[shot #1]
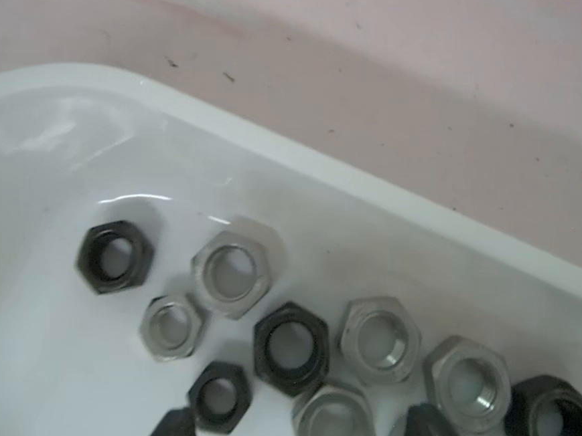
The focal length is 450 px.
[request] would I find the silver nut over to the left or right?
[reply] right
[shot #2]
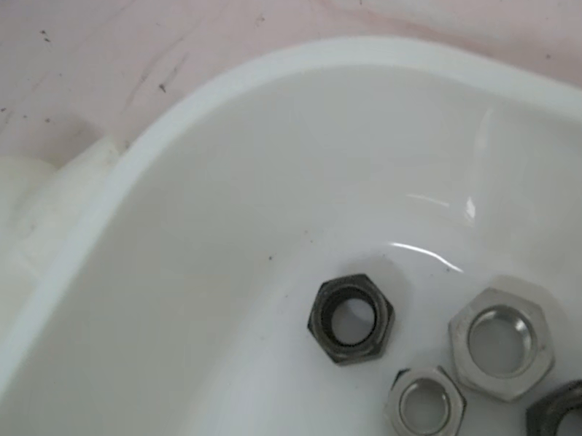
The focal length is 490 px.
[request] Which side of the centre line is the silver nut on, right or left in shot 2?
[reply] right
